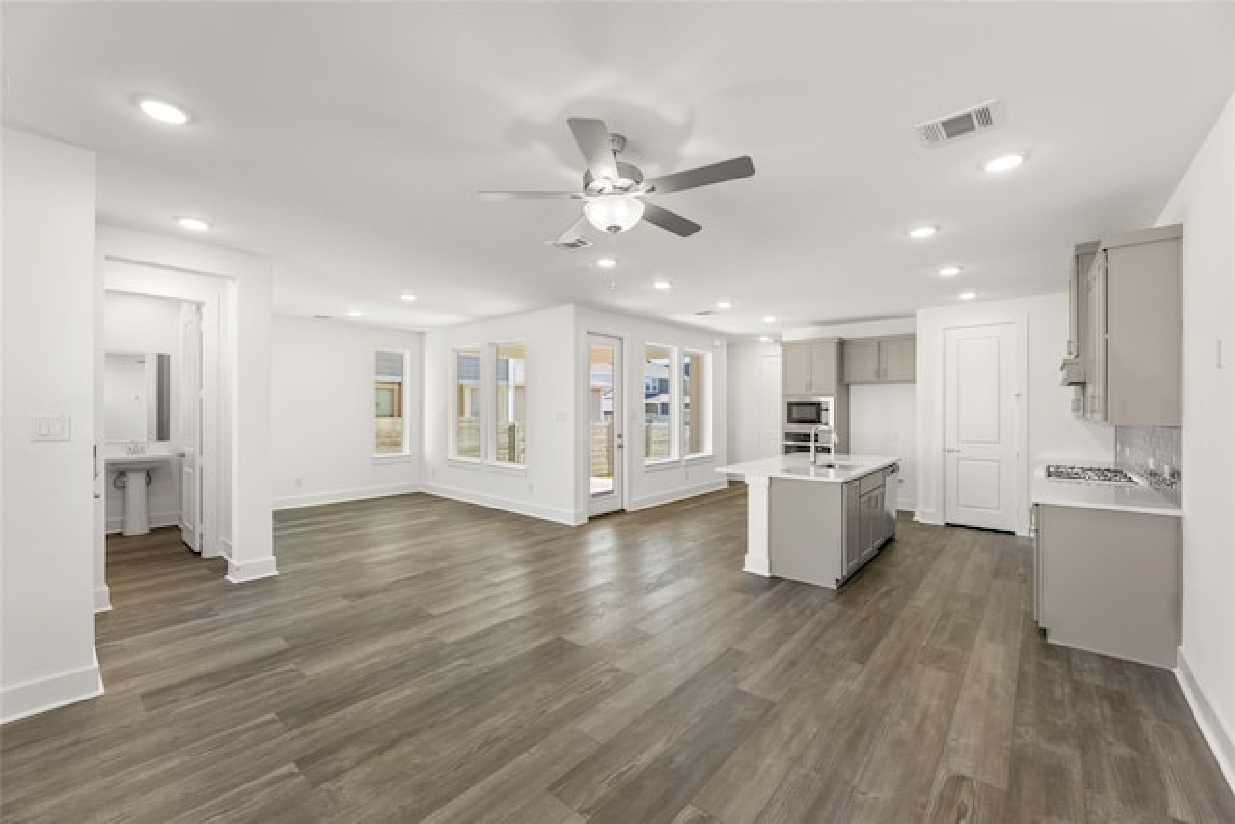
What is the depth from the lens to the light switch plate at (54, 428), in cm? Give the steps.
Edge pixels: (31, 428), (72, 428)
True size across the view: about 19.7 cm
Size in the image = 72 - 31 = 41 px
Focal length: about 530 px
Distance from the camera = focal length * true size / size in the image = 530 * 19.7 / 41 = 254.7 cm
